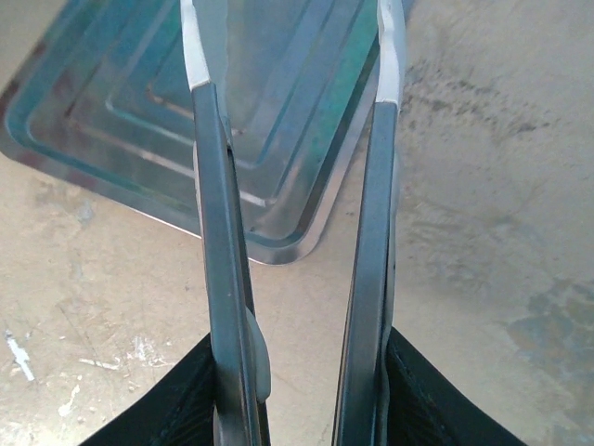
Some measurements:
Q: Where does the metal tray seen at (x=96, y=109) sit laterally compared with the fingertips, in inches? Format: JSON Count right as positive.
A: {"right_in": -6}
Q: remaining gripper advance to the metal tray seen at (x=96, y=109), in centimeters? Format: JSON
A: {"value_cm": 22}
